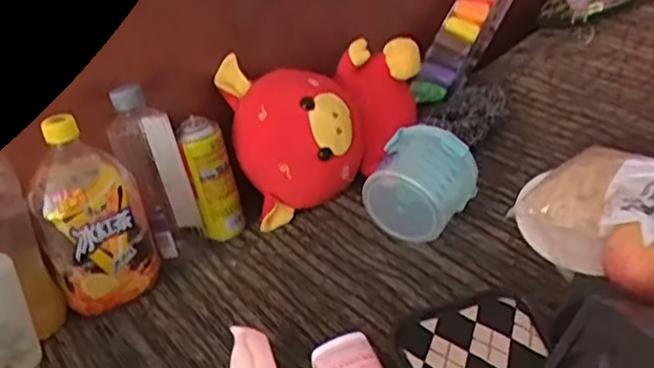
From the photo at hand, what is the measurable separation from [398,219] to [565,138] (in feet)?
0.827

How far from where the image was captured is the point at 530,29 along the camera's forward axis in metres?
0.981

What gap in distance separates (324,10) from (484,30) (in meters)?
0.263

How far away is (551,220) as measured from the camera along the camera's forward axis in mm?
664

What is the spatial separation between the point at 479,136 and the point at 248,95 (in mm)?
277

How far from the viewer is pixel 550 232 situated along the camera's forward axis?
0.668 m

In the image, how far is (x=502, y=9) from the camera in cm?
91.7

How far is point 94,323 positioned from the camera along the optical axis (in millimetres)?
682

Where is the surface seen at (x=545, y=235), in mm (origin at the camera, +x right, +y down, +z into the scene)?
(213, 51, 669)

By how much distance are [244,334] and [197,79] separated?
1.034ft

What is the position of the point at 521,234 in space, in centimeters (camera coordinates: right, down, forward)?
(19.4, 5.0, 68.6)

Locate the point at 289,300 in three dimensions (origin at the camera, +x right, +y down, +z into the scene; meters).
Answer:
(-0.037, 0.114, 0.674)

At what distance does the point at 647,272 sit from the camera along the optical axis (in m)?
0.599

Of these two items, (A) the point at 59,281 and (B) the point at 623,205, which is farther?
(A) the point at 59,281

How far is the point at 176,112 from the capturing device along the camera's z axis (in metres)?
0.779

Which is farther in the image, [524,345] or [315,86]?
[315,86]

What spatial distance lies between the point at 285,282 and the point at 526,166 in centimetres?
30.7

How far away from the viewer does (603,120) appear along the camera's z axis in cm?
79.8

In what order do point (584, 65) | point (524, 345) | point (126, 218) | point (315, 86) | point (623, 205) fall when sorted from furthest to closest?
point (584, 65) → point (315, 86) → point (126, 218) → point (623, 205) → point (524, 345)

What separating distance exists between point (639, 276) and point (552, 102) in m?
0.304

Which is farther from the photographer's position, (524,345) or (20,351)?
(20,351)

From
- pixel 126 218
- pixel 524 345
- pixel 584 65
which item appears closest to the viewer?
pixel 524 345

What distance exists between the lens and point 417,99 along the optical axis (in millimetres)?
884
